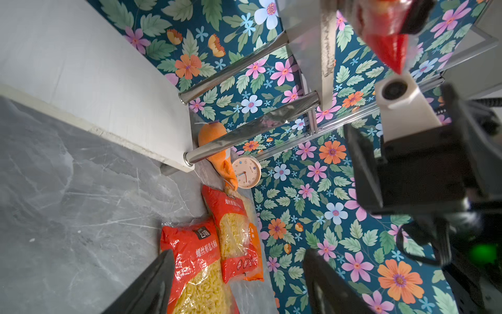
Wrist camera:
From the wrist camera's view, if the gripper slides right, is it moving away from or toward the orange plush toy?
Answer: away from
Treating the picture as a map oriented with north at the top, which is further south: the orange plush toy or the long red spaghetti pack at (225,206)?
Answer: the long red spaghetti pack
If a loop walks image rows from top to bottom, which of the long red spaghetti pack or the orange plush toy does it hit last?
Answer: the long red spaghetti pack
